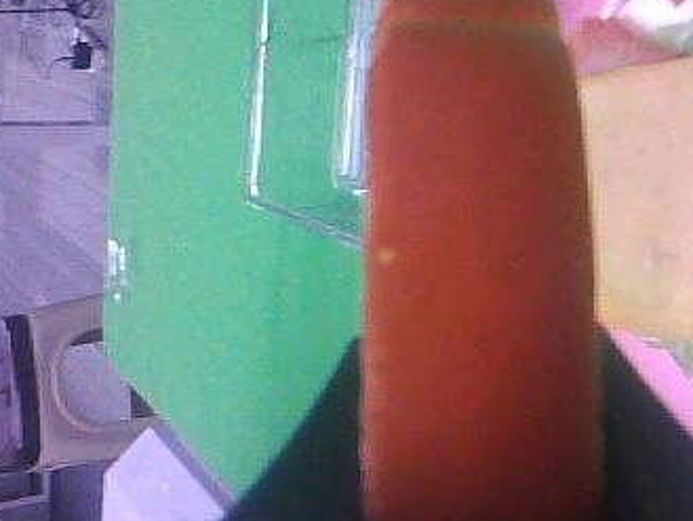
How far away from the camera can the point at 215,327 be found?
2.284ft

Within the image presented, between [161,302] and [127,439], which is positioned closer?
[161,302]

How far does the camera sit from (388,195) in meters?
0.083

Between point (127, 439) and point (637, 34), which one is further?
point (127, 439)

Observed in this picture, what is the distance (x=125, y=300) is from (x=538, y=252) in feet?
2.560

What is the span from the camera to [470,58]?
8.6 cm

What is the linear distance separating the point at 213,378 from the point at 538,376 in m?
0.635

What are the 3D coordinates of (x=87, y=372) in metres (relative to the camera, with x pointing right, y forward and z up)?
(-0.524, 2.277, -0.221)

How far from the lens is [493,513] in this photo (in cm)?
7.8

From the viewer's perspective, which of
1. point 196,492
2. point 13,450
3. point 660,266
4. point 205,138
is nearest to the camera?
point 660,266

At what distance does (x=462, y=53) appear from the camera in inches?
3.42

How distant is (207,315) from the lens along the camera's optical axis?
70.8cm

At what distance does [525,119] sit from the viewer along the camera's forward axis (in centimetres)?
8.3

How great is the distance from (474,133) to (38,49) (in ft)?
11.415

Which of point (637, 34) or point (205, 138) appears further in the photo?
point (205, 138)

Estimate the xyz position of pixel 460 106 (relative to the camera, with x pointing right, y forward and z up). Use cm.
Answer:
(0.9, 8.4, 1.2)

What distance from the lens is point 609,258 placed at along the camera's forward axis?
349mm

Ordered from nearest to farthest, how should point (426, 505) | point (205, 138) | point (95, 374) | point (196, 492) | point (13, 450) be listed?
point (426, 505)
point (205, 138)
point (196, 492)
point (13, 450)
point (95, 374)

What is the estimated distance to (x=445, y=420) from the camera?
7.9 centimetres

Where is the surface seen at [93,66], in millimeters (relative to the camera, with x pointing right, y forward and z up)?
(-703, 2993, 544)
